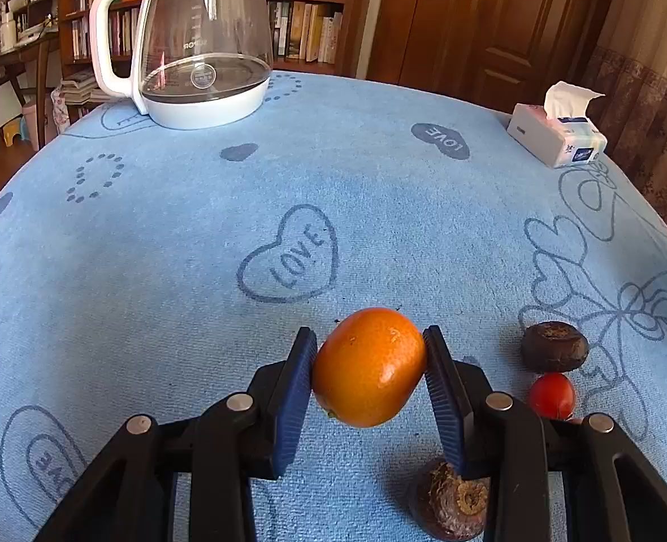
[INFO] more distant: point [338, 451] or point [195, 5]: point [195, 5]
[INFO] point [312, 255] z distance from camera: 215 mm
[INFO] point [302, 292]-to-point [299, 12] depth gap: 739 mm
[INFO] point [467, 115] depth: 406 mm
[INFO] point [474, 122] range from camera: 395 mm
